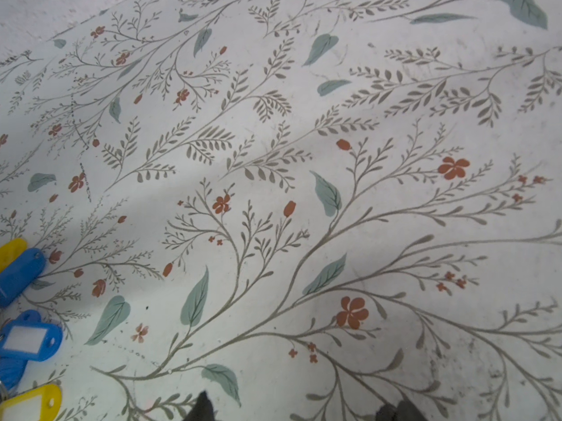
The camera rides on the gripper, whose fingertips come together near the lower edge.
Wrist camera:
The left-right offset of the yellow key tag at pixel x=24, y=413 with respect to the end effector is 0.166 metres left.
The left-right offset of the blue key tag at pixel x=6, y=287 with respect to the end effector is 0.210 metres left.
The yellow key tag at pixel x=24, y=413 is at a depth of 0.178 metres.
